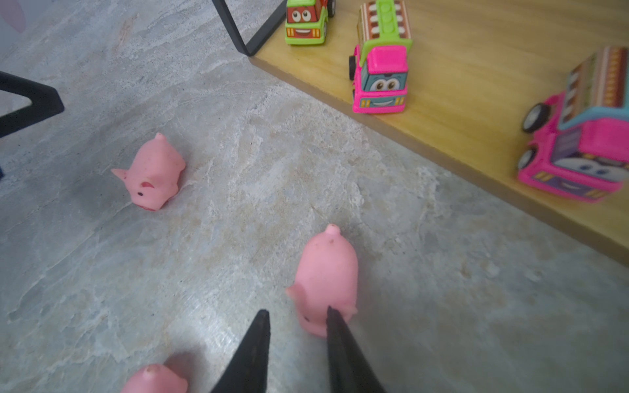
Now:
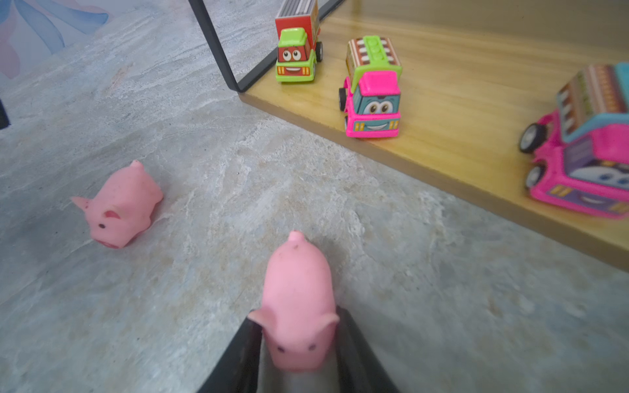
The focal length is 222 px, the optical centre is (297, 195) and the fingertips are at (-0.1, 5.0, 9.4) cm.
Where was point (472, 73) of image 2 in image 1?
[494, 35]
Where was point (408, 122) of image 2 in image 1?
[416, 95]
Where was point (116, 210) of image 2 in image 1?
[150, 181]
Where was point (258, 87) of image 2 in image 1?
[267, 49]
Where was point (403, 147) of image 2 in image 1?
[408, 123]
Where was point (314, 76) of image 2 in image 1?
[325, 38]
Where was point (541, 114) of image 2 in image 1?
[552, 90]
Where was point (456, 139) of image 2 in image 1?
[461, 115]
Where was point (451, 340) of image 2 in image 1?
[425, 293]
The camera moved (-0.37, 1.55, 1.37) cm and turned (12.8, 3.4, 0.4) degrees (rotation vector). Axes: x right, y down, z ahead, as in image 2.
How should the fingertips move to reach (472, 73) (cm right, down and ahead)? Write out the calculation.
In image 1: (494, 35)
Lens distortion: small
Without the rotation = (494, 35) rotated by (-12.8, -3.4, -0.4) degrees = (450, 105)
Shift in y = 105 - 73 = 32 px
Pixels from centre = 105 - 195 = -90 px
Depth = (focal length · move down - pixels from centre · move ahead) / shift = (222 · 1.55 - (-90) · 1.37) / 32 = (344.1 - (-123.3)) / 32 = 467.4 / 32 = 14.6 cm
Right of the camera ≈ 11.6 cm
Down from the camera ≈ -7.6 cm
Offset = (right, down, depth) - fingertips = (11.6, -7.6, 14.6) - (-0.1, 5.0, 9.4) = (11.7, -12.6, 5.2) cm
Between the fingers? no
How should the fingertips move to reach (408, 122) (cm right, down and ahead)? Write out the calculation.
In image 1: (416, 95)
Lens distortion: small
Without the rotation = (416, 95) rotated by (-12.8, -3.4, -0.4) degrees = (392, 151)
Shift in y = 151 - 122 = 29 px
Pixels from centre = 151 - 195 = -44 px
Depth = (focal length · move down - pixels from centre · move ahead) / shift = (222 · 1.55 - (-44) · 1.37) / 29 = (344.1 - (-60.28)) / 29 = 404.38 / 29 = 13.9 cm
Right of the camera ≈ 7.0 cm
Down from the camera ≈ -4.3 cm
Offset = (right, down, depth) - fingertips = (7.0, -4.3, 13.9) - (-0.1, 5.0, 9.4) = (7.1, -9.3, 4.5) cm
Between the fingers? no
